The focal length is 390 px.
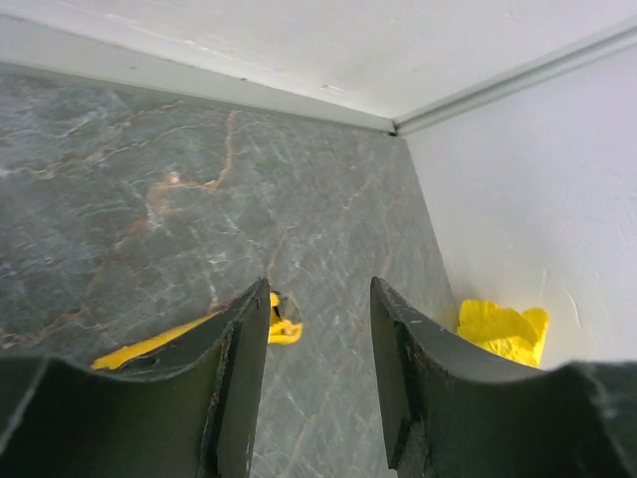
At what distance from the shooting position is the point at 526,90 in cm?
56.8

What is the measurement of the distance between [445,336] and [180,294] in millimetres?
132

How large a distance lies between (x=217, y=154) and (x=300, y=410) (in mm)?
160

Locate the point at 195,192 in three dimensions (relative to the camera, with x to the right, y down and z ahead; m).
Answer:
(-0.068, -0.025, 0.206)

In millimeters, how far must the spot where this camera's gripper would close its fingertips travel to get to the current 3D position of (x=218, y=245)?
84

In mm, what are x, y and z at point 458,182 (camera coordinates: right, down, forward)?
(217, -93, 631)

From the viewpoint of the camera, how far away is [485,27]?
0.352m

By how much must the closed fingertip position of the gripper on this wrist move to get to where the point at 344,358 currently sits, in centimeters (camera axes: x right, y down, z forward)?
(1.8, 7.0, 14.5)

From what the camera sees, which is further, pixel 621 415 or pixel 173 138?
pixel 173 138

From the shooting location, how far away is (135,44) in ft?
0.668

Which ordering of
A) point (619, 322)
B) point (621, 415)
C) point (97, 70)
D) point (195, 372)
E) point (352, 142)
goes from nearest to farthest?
point (621, 415)
point (195, 372)
point (97, 70)
point (352, 142)
point (619, 322)

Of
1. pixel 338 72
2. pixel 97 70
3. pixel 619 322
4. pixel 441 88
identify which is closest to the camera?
pixel 97 70

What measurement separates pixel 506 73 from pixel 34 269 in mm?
606

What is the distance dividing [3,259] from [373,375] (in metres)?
0.270

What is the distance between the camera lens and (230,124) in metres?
0.245

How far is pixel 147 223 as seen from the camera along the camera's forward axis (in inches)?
6.94

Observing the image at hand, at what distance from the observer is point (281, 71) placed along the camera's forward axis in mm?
303

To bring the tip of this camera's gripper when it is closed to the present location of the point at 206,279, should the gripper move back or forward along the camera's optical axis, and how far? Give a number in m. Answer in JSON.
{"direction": "forward", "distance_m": 0.048}

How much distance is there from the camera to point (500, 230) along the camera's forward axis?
0.615 m

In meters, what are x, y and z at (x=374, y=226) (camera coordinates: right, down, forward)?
(0.052, -0.014, 0.411)

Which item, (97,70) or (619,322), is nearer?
(97,70)

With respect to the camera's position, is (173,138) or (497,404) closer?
(497,404)

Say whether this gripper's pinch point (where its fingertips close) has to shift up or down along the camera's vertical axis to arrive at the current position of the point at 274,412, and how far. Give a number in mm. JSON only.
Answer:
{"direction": "down", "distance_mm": 76}

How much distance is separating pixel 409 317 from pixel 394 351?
1.1 cm

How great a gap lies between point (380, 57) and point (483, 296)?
0.445m

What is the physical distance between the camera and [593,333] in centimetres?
58.4

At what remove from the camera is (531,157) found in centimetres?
58.1
